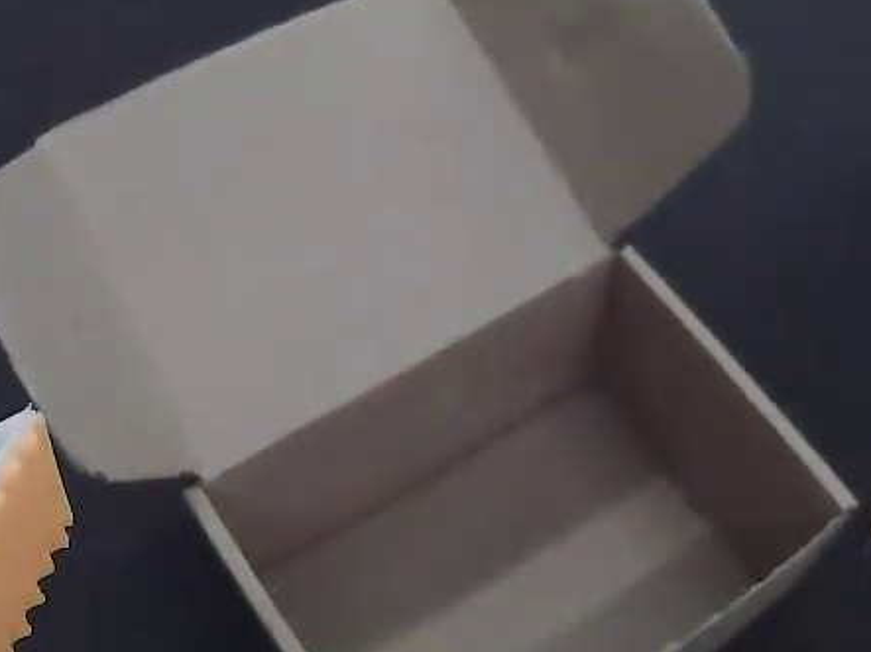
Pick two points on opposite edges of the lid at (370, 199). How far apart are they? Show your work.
True span ~ 12.6 cm
Opposite edges: (275, 29), (451, 343)
Apparent span = sqrt((451 - 275)**2 + (343 - 29)**2) = 360 px
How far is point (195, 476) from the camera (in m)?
0.321
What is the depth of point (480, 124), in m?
0.382
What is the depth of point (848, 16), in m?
0.613
